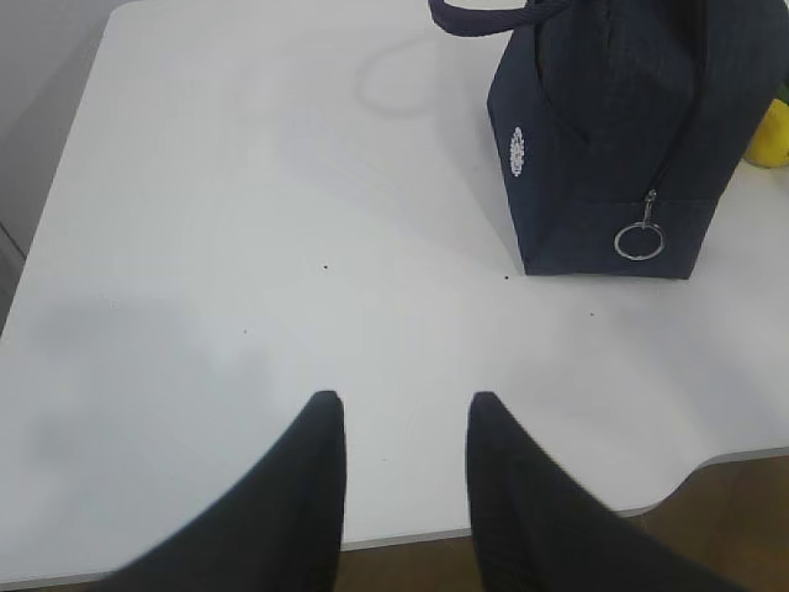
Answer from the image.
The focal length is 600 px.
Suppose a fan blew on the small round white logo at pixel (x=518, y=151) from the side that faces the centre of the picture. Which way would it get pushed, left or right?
Right
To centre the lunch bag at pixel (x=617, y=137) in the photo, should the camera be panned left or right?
Right
